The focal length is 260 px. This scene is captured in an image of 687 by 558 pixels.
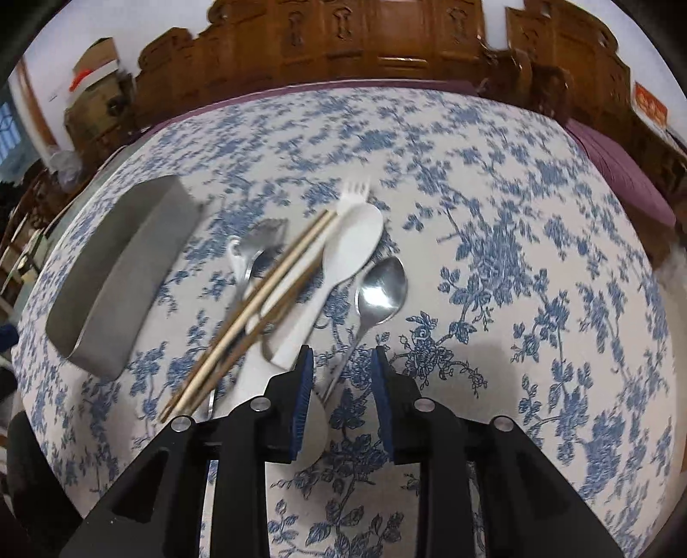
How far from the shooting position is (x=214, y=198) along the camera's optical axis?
0.879ft

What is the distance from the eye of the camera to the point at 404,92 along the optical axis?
407 millimetres

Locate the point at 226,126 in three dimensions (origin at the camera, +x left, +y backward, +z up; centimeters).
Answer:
(23.2, -42.0, 32.8)

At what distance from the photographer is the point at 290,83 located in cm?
94.8

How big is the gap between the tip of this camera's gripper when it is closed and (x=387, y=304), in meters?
0.049

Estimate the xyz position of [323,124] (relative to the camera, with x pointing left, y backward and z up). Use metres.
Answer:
(0.026, -0.337, 0.245)

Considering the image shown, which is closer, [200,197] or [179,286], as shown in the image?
[179,286]

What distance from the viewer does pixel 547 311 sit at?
5.76 inches

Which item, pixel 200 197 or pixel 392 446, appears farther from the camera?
pixel 200 197

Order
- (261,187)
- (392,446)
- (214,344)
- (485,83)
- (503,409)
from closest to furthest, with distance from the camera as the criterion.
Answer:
(392,446) → (503,409) → (214,344) → (261,187) → (485,83)

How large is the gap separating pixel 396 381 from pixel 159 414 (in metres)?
0.169

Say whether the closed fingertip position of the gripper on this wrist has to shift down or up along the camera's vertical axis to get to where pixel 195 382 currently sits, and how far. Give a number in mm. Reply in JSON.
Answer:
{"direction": "down", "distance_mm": 22}

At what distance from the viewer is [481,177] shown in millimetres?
231

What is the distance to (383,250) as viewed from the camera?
19.3 cm

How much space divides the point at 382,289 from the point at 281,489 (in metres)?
0.134

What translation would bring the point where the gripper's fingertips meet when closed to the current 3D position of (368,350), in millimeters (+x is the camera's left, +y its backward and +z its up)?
(-15, -25, 0)

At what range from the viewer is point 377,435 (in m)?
0.127

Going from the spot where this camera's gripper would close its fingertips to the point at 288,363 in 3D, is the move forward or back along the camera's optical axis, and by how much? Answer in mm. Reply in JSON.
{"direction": "forward", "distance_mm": 20}

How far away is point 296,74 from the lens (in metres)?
0.905

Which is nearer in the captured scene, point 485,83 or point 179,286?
point 179,286

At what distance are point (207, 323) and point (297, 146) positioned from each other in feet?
0.820

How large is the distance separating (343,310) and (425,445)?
0.378ft

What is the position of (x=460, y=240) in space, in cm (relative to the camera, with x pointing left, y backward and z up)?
(-9.2, -19.0, 3.9)

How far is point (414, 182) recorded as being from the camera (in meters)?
0.233

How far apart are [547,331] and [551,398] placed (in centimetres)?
4.7

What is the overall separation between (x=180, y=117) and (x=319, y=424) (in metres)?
1.731

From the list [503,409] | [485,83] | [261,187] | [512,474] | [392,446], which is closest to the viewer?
[512,474]
